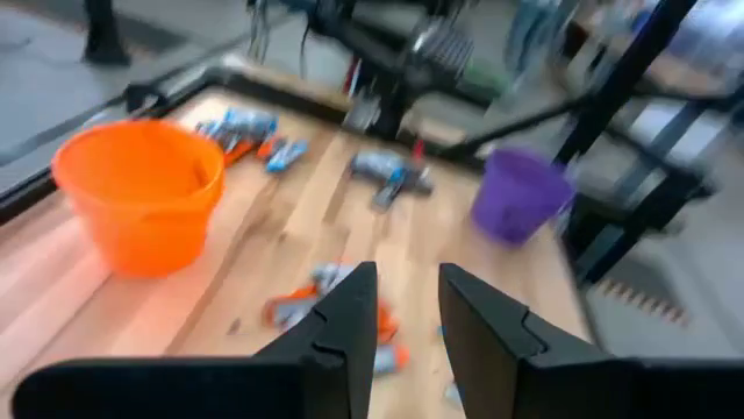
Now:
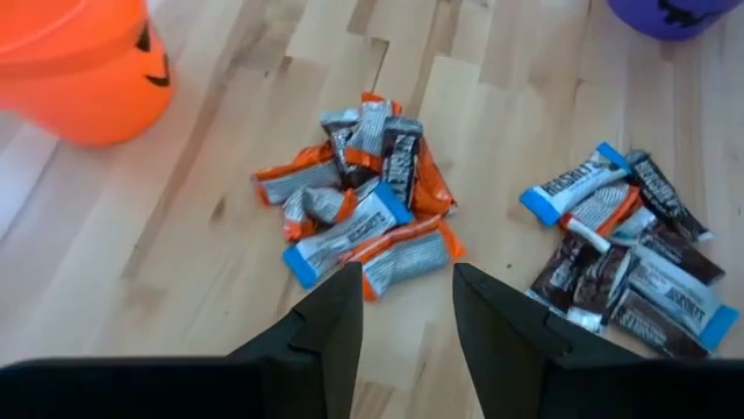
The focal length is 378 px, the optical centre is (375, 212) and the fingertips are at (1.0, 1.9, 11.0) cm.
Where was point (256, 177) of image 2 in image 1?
[270, 301]
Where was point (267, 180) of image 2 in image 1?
[276, 304]
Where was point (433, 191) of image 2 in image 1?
[384, 320]
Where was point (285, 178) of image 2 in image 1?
[287, 304]
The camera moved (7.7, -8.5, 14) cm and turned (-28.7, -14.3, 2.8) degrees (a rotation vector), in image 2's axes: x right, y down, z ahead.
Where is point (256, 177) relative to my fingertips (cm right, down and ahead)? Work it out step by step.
In image 1: (270, 301)
Lens distortion: small
Without the rotation = (270, 301) rotated by (28.7, 14.3, -2.8) degrees = (368, 109)
Disparity in x = 368 − 256 = 112 px
Pixels from centre = 368 − 375 = -7 px
Depth = (focal length × move right − pixels from centre × move ahead) / disparity = (378 × 7.7 − (-7) × 14) / 112 = (2910.6 − (-98)) / 112 = 3008.6 / 112 = 26.9 cm
Right of the camera = (x − centre x) × depth / focal length = (256 − 375) × 26.9 / 378 = -8.5 cm
Down from the camera = (y − centre y) × depth / focal length = (177 − 212) × 26.9 / 378 = -2.5 cm
From the fingertips = (right, down, depth) − fingertips = (-8.5, -2.5, 26.9) − (1.0, 1.9, 11.0) = (-9.5, -4.4, 15.9) cm
Is that point where the fingertips would close? no
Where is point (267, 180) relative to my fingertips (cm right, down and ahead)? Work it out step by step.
In image 1: (276, 304)
Lens distortion: small
Without the rotation = (276, 304) rotated by (28.7, 14.3, -2.8) degrees = (374, 112)
Disparity in x = 374 − 267 = 107 px
Pixels from centre = 374 − 375 = -1 px
Depth = (focal length × move right − pixels from centre × move ahead) / disparity = (378 × 7.7 − (-1) × 14) / 107 = (2910.6 − (-14)) / 107 = 2924.6 / 107 = 27.3 cm
Right of the camera = (x − centre x) × depth / focal length = (267 − 375) × 27.3 / 378 = -7.8 cm
Down from the camera = (y − centre y) × depth / focal length = (180 − 212) × 27.3 / 378 = -2.3 cm
From the fingertips = (right, down, depth) − fingertips = (-7.8, -2.3, 27.3) − (1.0, 1.9, 11.0) = (-8.8, -4.2, 16.3) cm
Is that point where the fingertips would close? no
